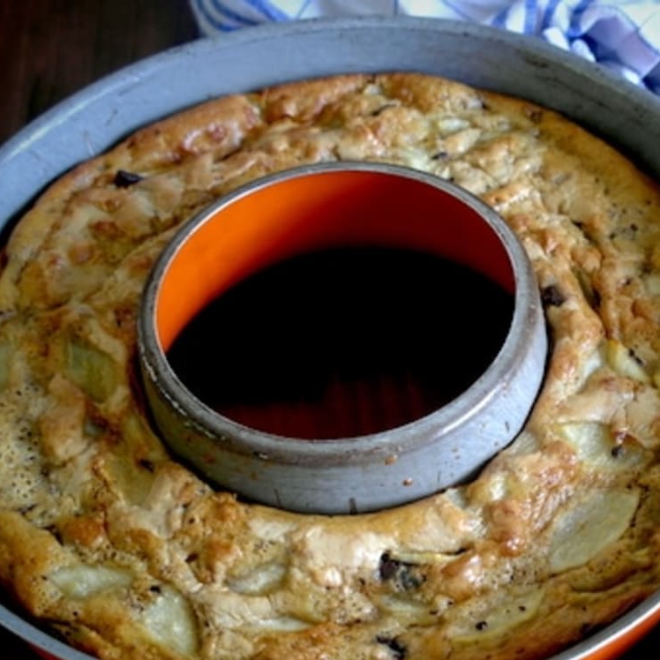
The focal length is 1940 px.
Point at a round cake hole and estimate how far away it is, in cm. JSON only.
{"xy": [343, 341], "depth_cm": 59.3}
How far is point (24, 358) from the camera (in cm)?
53.7
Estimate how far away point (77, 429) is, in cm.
52.2
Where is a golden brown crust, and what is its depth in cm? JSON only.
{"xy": [378, 567], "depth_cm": 50.0}
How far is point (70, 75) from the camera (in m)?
0.71
